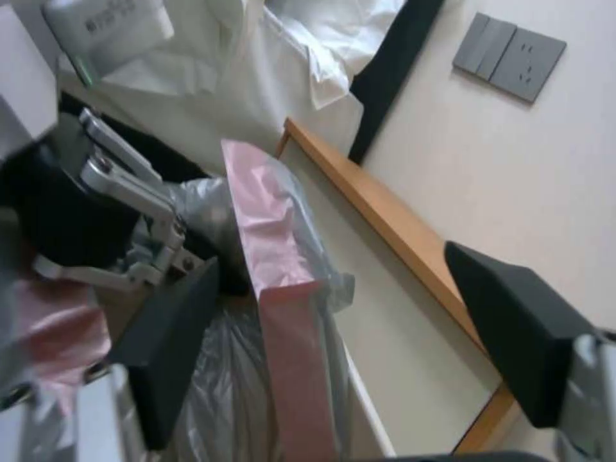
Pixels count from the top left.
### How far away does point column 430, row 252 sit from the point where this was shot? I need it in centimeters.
37.5 cm

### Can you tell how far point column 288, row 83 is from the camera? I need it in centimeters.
55.6 cm

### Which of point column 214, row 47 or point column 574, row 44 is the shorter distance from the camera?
Point column 214, row 47

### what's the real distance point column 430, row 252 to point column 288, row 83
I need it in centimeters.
33.6 cm

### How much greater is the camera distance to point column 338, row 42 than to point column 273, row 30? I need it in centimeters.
12.5 cm

